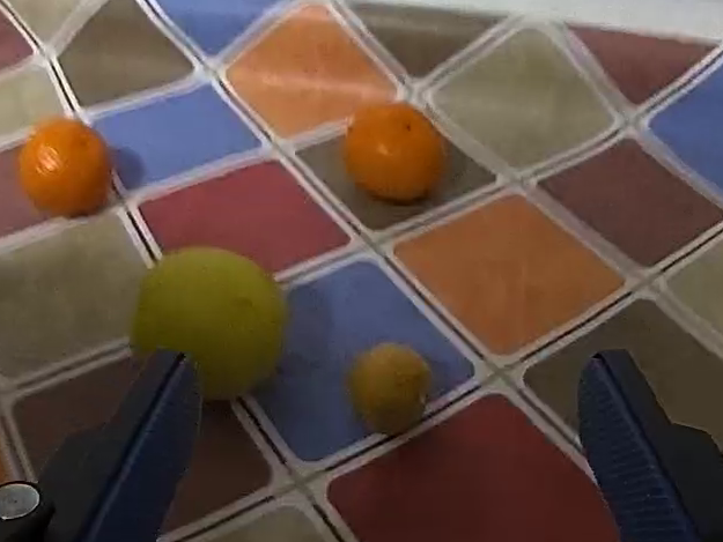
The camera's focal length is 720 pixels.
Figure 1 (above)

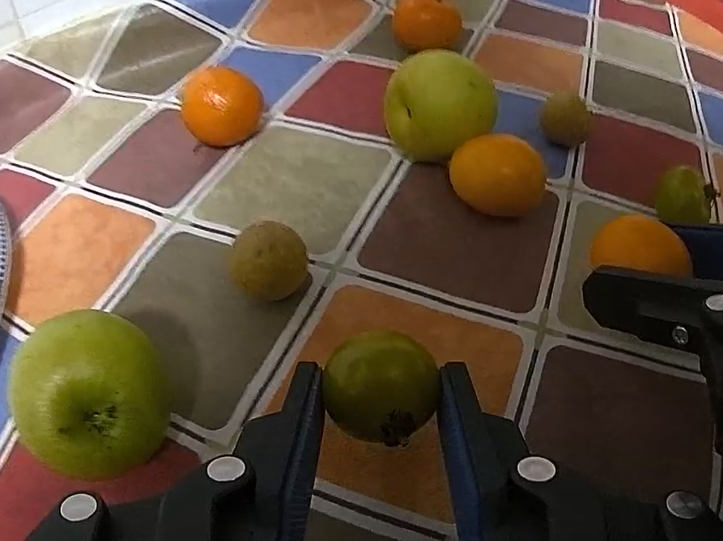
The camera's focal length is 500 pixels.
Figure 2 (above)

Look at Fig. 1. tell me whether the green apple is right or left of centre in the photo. left
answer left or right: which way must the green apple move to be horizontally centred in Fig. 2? right
